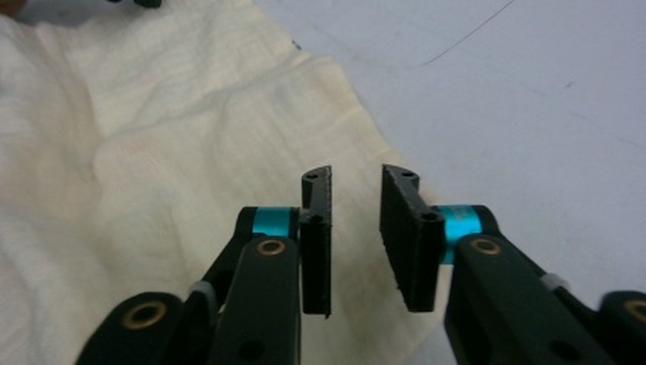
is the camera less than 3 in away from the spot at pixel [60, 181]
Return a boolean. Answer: False
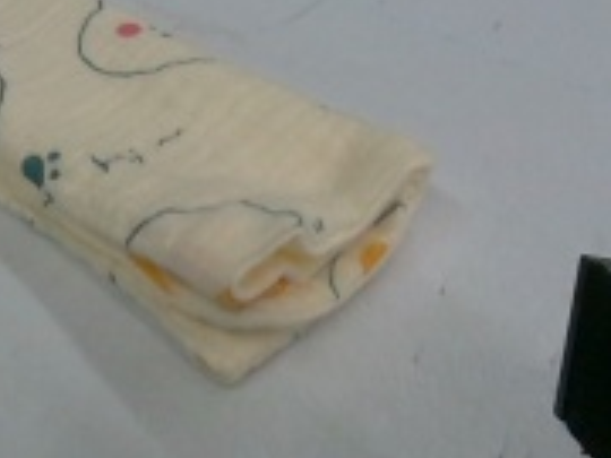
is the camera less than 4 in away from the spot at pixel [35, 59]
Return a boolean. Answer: False
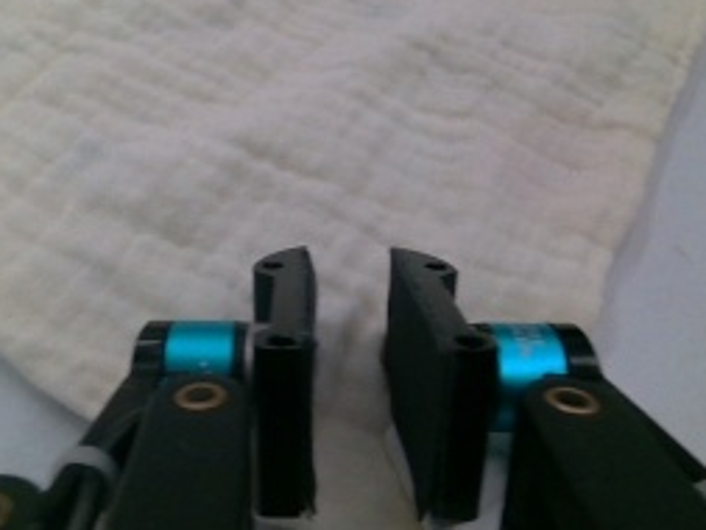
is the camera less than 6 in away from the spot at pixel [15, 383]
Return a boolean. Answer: True
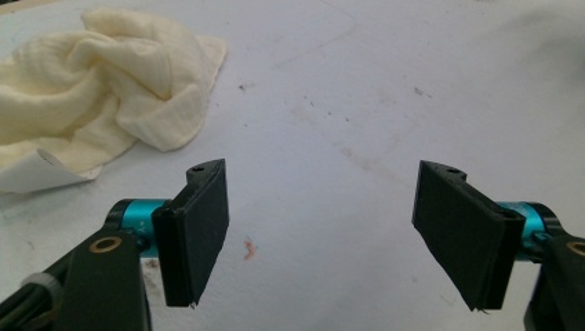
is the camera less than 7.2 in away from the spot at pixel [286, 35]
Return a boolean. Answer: False
